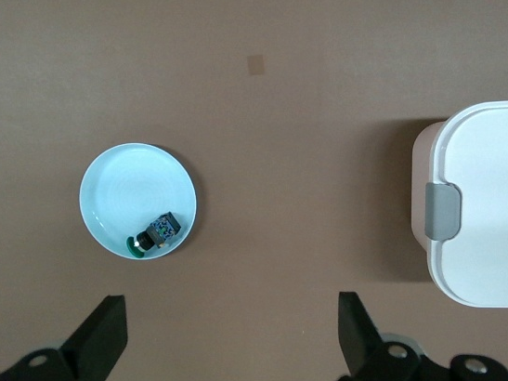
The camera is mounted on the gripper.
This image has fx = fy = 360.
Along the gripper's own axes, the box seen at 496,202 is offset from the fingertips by 27.3 cm to the right, 0.0 cm up and 23.0 cm forward.
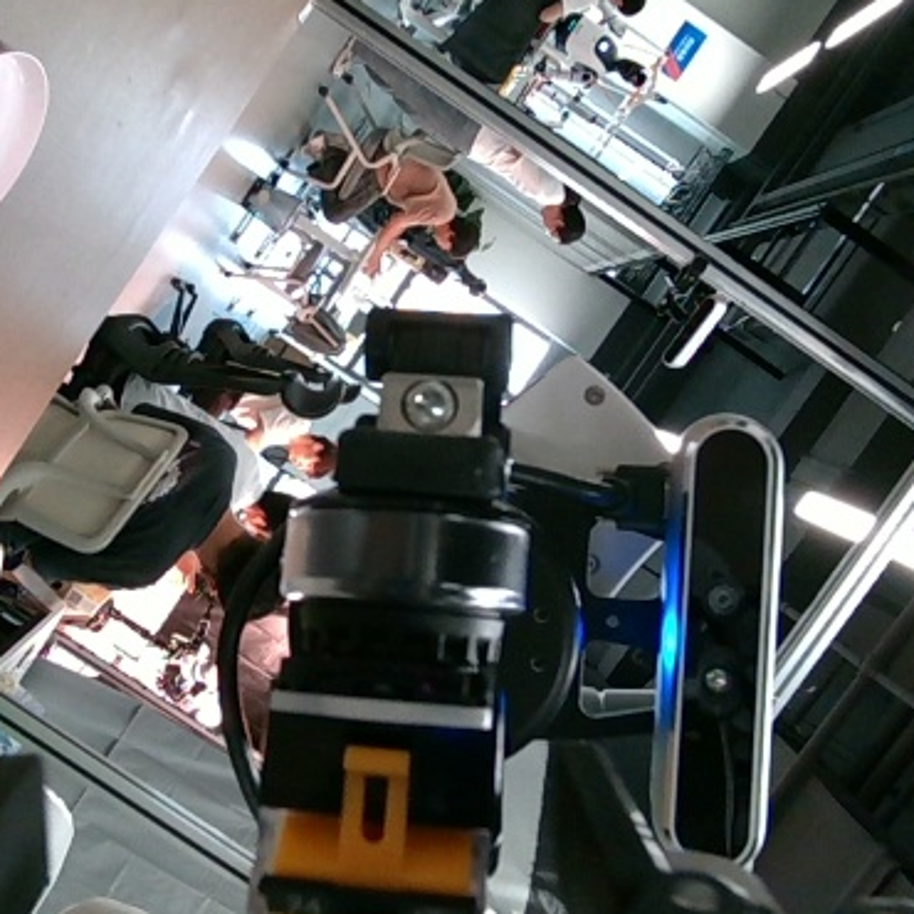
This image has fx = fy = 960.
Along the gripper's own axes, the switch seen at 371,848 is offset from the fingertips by 1.1 cm to the right, 0.0 cm down and 2.3 cm back.
